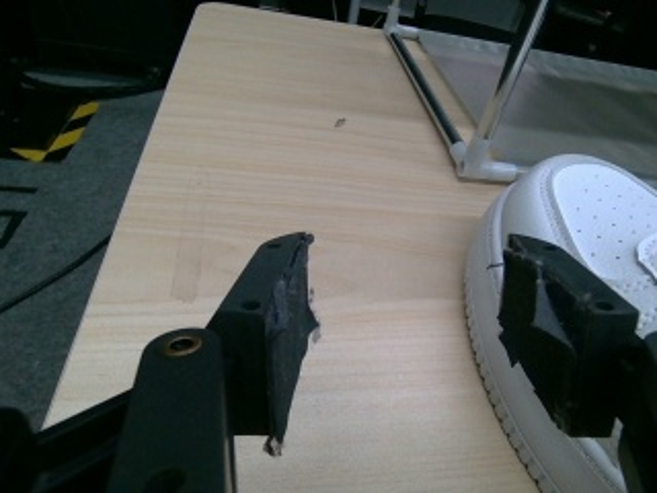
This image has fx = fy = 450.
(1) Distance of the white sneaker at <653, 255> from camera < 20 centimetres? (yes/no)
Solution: Yes.
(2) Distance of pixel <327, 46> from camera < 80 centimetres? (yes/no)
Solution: Yes.
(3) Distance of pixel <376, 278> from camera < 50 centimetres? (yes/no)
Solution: Yes.
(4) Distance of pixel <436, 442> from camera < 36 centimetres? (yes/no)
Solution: Yes.
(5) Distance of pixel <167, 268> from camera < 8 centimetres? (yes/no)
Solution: No.
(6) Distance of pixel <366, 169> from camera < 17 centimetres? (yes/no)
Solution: No.
